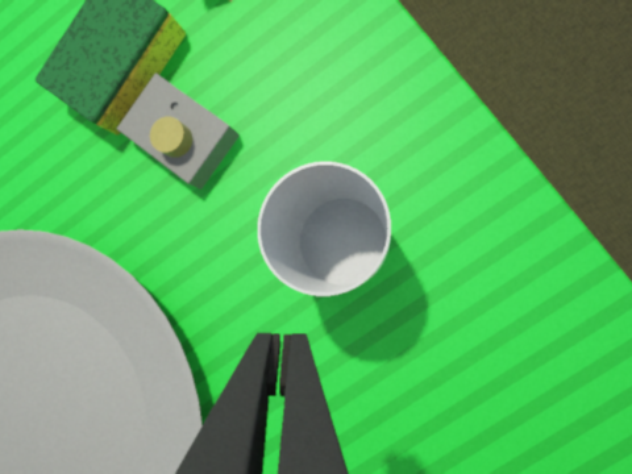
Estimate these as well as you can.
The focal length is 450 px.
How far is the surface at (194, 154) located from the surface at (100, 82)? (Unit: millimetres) 77 mm
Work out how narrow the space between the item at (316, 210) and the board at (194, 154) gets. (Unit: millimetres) 69 mm
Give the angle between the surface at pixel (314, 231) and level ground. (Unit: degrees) 0°
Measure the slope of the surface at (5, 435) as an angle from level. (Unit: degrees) 0°
